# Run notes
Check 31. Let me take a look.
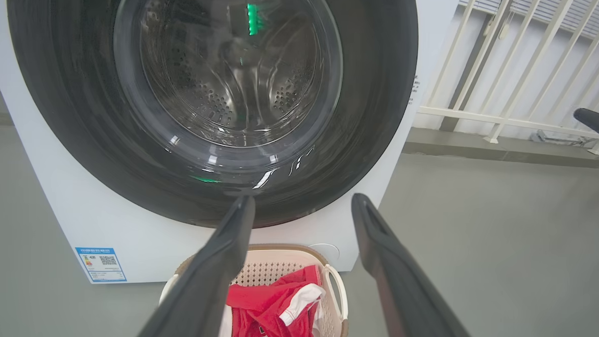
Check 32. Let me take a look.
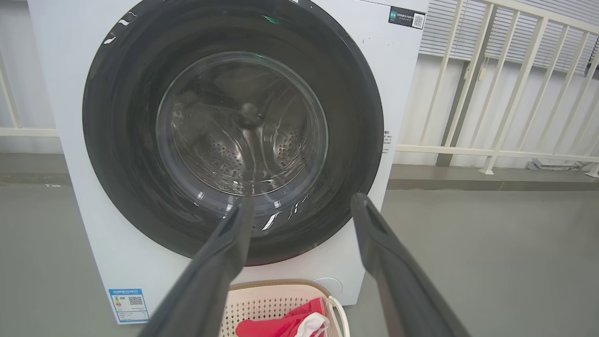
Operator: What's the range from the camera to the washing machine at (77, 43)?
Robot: 14.2 inches
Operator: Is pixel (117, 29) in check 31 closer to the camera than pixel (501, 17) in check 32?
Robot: Yes
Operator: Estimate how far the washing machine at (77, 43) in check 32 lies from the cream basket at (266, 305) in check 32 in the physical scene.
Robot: 24.2 inches
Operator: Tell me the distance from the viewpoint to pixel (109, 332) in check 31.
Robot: 17.0 inches
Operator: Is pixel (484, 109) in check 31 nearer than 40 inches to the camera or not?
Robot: No
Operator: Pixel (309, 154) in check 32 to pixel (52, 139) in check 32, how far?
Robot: 53.1 inches
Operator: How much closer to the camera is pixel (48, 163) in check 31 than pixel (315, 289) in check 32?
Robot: 8.1 inches
